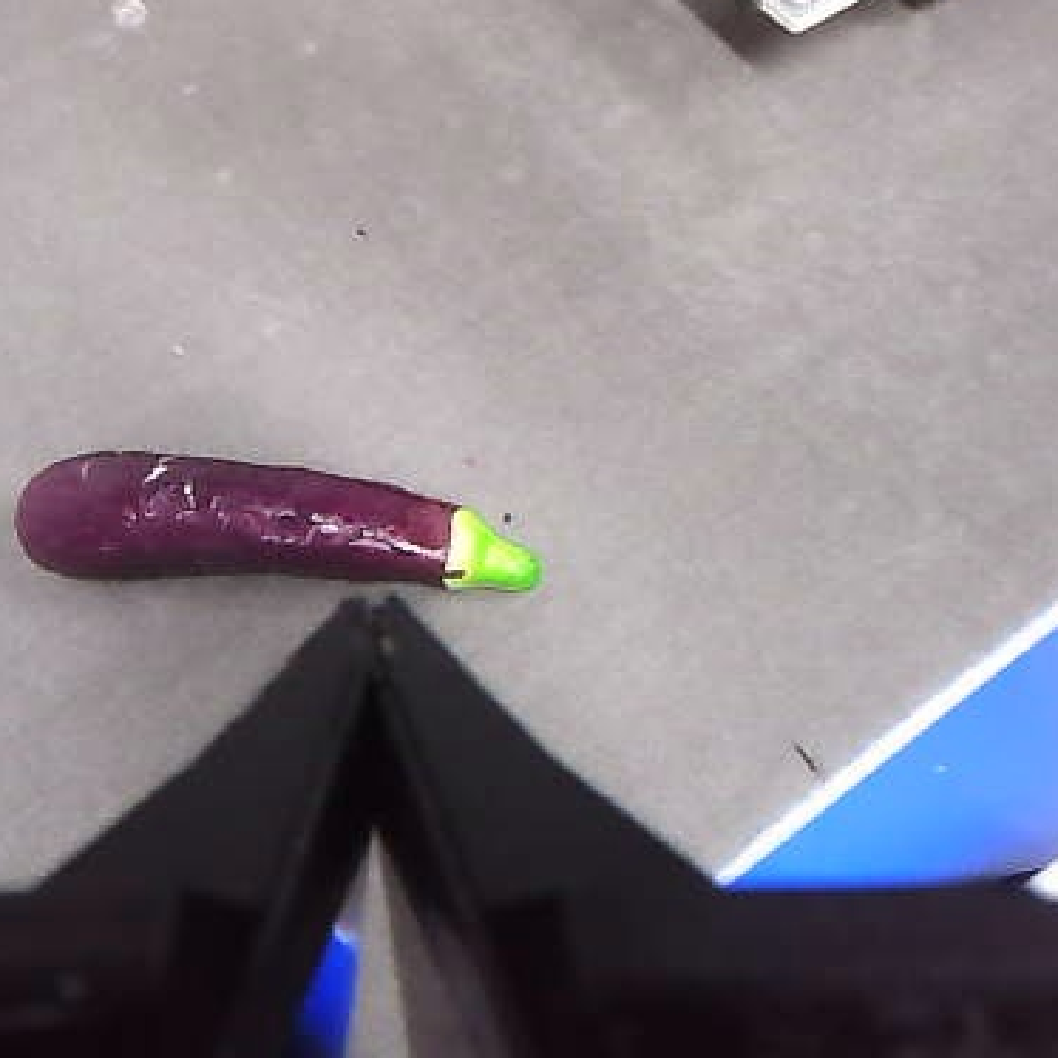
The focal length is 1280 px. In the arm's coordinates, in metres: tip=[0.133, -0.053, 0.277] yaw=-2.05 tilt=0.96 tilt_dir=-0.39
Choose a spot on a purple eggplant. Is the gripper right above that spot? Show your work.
Purple eggplant: at (265, 526)
Going straight down, the gripper lands at: (515, 1056)
Gap right in the picture ≈ -0.066 m
Gap up in the picture ≈ 0.142 m
Picture right, in the arm's axes = (cos(yaw), sin(yaw)) = (cos(-2.05), sin(-2.05)) = (-0.461, -0.887)
Picture up, in the arm's axes = (-sin(yaw), cos(yaw)) = (0.887, -0.461)
Move = gap right · picture right + gap up · picture up = -0.066 · (-0.461, -0.887) + 0.142 · (0.887, -0.461) = (0.156, -0.007) m
Goal = tip + move = (0.133, -0.053) + (0.156, -0.007) = (0.289, -0.060) m
Distance to move = √(0.156² + (-0.007)²) = 0.156 m
Lined up (within 0.02 m)? 0.156 ≥ 0.02, so no
